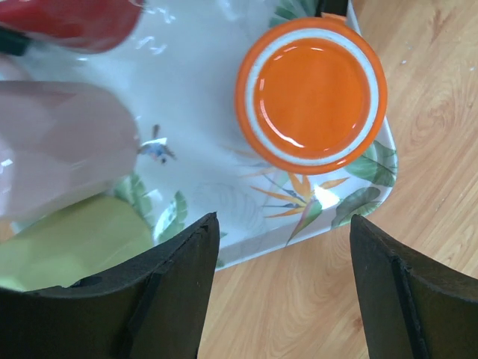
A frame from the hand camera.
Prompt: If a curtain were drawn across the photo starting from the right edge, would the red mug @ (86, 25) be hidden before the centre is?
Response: no

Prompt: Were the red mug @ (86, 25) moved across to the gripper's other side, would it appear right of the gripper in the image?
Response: yes

